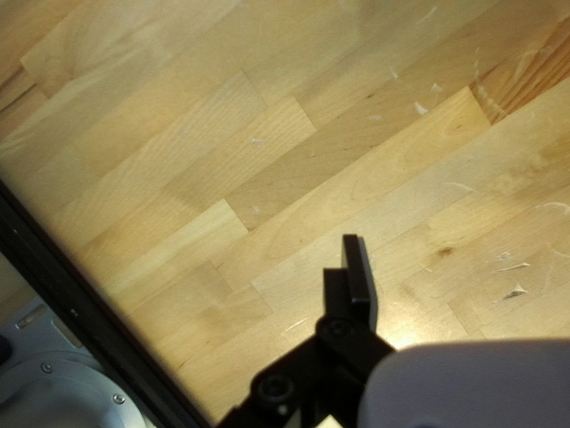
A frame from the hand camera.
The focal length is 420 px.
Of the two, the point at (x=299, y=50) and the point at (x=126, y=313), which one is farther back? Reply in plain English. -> For the point at (x=299, y=50) versus the point at (x=126, y=313), the deeper object is the point at (x=126, y=313).
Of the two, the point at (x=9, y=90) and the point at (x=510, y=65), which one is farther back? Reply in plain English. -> For the point at (x=9, y=90) versus the point at (x=510, y=65), the deeper object is the point at (x=9, y=90).
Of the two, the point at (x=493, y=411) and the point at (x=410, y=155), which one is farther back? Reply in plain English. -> For the point at (x=493, y=411) versus the point at (x=410, y=155), the deeper object is the point at (x=410, y=155).
